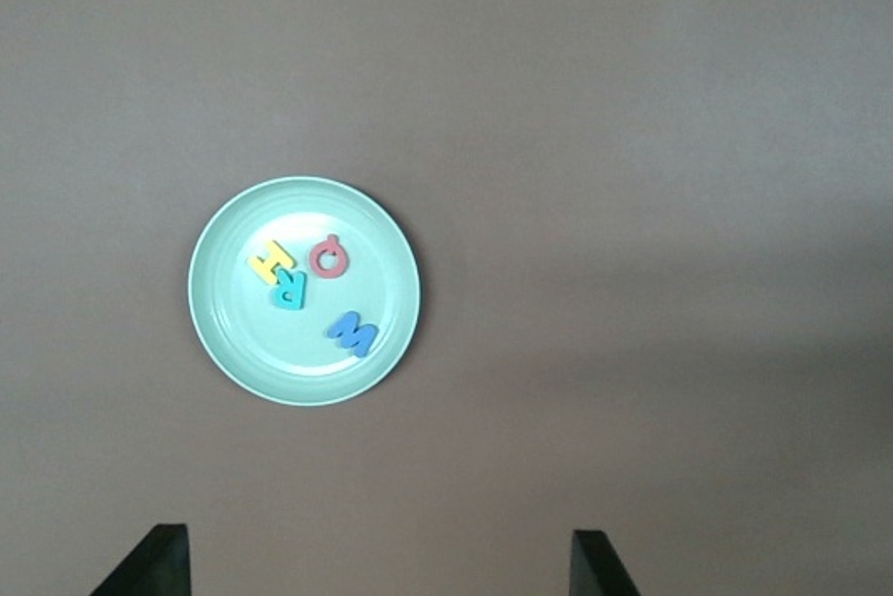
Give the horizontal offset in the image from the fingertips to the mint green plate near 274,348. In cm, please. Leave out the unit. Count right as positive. -12.4
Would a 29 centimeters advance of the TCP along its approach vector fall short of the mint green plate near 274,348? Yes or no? Yes
